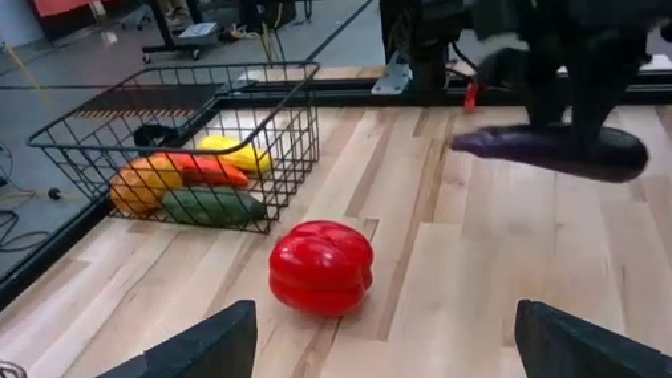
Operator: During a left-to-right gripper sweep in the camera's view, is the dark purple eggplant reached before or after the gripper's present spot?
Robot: after
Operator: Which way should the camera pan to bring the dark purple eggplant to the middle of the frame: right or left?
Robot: right
